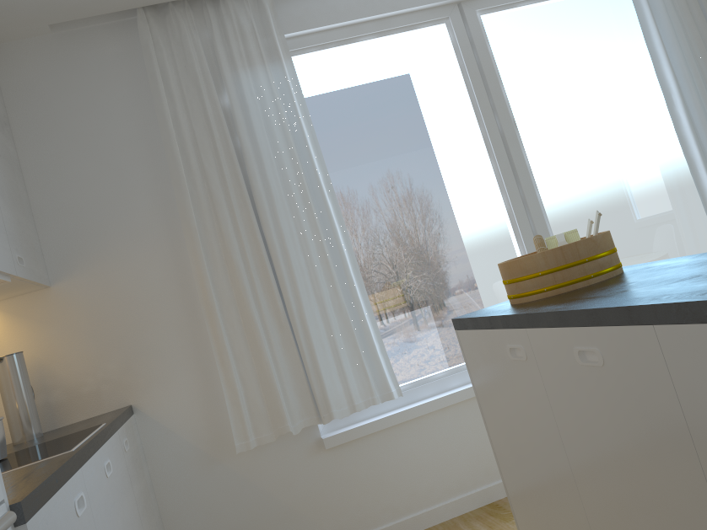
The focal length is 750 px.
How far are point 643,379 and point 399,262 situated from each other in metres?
2.27

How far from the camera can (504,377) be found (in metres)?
2.28

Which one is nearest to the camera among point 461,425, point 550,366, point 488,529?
point 550,366

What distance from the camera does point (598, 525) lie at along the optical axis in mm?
1947

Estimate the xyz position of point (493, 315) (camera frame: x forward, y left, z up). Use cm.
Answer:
(223, -42, -15)

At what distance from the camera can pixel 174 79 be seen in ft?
11.4

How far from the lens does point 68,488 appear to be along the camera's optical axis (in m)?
1.81

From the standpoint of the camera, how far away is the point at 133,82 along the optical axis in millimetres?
3498

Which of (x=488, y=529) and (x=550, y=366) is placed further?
(x=488, y=529)

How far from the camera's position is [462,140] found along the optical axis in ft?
12.7

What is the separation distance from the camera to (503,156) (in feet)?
12.7

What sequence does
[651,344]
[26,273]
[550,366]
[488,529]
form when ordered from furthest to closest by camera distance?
[488,529], [26,273], [550,366], [651,344]

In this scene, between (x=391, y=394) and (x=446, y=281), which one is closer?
(x=391, y=394)

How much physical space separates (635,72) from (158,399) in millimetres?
3062

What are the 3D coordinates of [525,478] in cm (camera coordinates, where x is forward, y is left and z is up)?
(237, -53, -66)

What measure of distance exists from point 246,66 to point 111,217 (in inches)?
37.3

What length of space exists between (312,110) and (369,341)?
3.92ft

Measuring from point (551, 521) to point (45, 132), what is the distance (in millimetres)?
2669

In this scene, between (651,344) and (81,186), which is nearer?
(651,344)

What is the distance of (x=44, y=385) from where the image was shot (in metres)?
3.31

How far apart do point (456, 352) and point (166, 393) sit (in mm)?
1398

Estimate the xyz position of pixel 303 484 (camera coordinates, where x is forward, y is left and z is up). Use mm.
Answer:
(3477, 226, -991)

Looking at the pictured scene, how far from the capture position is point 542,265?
7.47 ft
